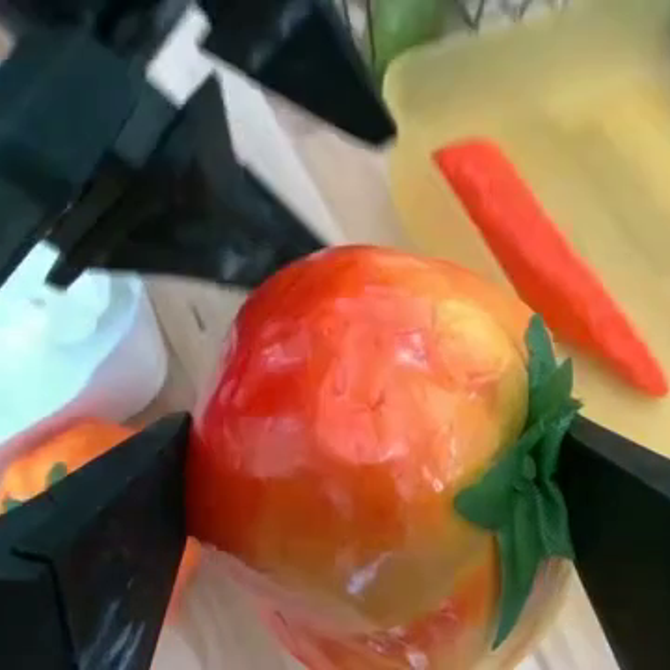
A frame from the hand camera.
What is the position of the orange-red pepper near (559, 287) expressed in the camera frame? Axes: x right, y down, z forward. Answer in millimetres.
(107, -22, 258)
